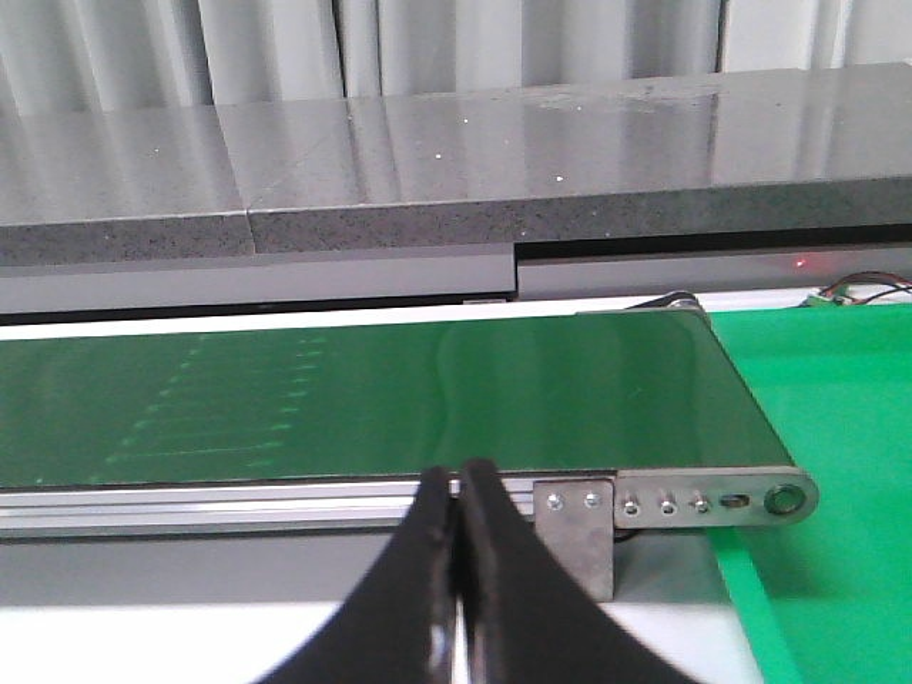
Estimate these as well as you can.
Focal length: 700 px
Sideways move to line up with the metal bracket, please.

Right 4.8cm

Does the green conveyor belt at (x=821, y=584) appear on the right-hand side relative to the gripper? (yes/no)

Yes

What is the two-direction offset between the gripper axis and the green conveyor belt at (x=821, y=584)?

Right 16.0cm, down 14.7cm

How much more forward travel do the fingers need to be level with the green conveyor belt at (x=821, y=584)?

About 15.7cm

